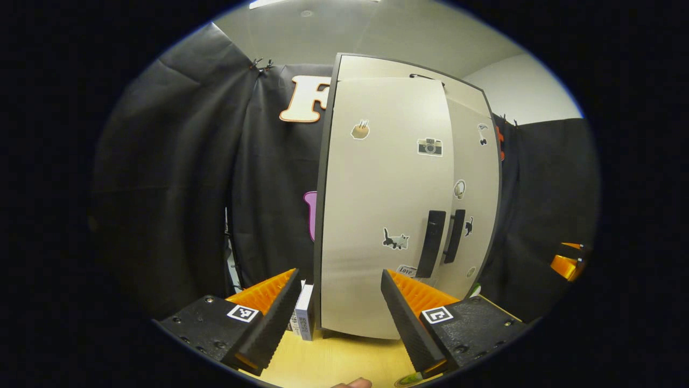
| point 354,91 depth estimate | 33.9 cm |
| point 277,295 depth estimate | 9.5 cm |
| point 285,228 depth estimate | 71.7 cm |
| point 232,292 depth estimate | 59.0 cm |
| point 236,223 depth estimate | 62.7 cm |
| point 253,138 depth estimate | 64.3 cm |
